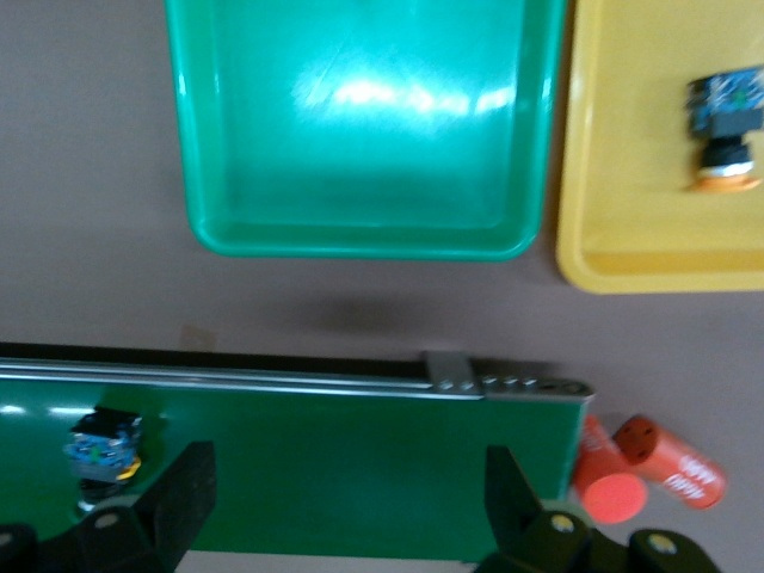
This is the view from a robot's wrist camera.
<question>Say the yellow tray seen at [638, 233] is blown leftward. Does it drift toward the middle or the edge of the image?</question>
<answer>The middle.</answer>
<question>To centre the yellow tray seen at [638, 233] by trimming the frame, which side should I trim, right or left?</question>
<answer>Left.</answer>
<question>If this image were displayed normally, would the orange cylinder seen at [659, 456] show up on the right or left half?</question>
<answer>Right.</answer>
